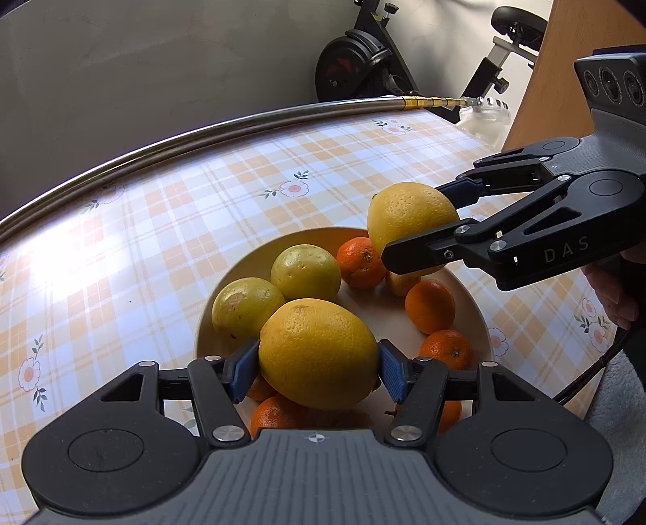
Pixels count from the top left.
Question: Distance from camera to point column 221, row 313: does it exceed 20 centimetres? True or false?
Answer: False

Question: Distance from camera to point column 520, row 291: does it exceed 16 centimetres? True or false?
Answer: True

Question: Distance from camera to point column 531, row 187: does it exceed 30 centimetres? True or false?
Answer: False

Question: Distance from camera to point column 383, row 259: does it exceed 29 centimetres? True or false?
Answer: False

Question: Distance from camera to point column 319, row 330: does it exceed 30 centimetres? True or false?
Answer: False

